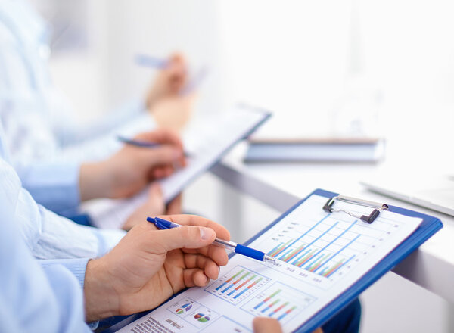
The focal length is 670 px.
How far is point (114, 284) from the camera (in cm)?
64.3
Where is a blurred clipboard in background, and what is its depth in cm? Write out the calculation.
Position in the image: (199, 160)
Edges: (96, 225), (262, 109)
Size in the image = √((262 - 96)² + (225 - 109)²) = 203 px
Real size ≈ 31.7 cm
Distance from the camera = focal length × real size / size in the image = 670 × 31.7 / 203 = 104.6 cm
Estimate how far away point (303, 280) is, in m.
0.603
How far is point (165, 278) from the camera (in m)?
0.673
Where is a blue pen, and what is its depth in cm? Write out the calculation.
Position in the image: (218, 241)
Edges: (147, 217), (275, 259)
Size in the image = √((275 - 147)² + (259 - 217)²) = 135 px
Real size ≈ 13.0 cm
Distance from the camera = focal length × real size / size in the image = 670 × 13.0 / 135 = 64.5 cm
